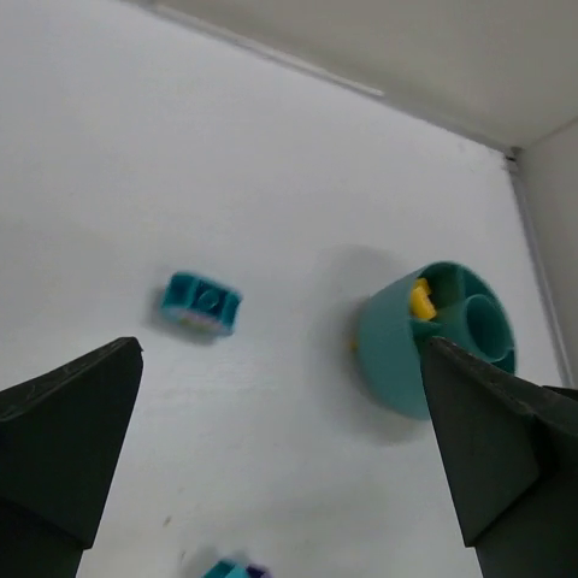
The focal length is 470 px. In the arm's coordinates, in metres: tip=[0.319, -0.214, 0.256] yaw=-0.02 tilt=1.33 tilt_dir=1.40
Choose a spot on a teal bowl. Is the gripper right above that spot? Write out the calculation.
Teal bowl: at (408, 334)
Spot straight below the gripper: (112, 430)
Offset right in the image ≈ 0.211 m
Offset up in the image ≈ 0.081 m
Image right, in the arm's axes = (cos(yaw), sin(yaw)) = (cos(-0.02), sin(-0.02)) = (1.000, -0.020)
Image up, in the arm's axes = (-sin(yaw), cos(yaw)) = (0.020, 1.000)
Move = offset right × image right + offset up × image up = 0.211 × (1.000, -0.020) + 0.081 × (0.020, 1.000) = (0.213, 0.077) m
Target = tip + move = (0.319, -0.214) + (0.213, 0.077) = (0.532, -0.137) m
Length of the move = √(0.213² + 0.077²) = 0.226 m
Lined up (within 0.02 m)? 0.226 ≥ 0.02, so no
